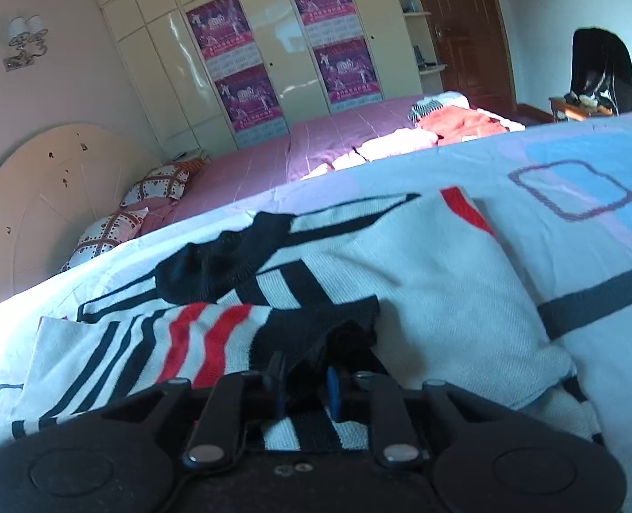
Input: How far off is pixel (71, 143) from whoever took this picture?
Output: I'd estimate 1.30 m.
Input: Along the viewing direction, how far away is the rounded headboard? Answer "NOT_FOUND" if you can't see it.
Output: Somewhere near 1.12 m.
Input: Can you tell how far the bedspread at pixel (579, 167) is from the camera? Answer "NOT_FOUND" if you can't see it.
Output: Approximately 0.27 m.
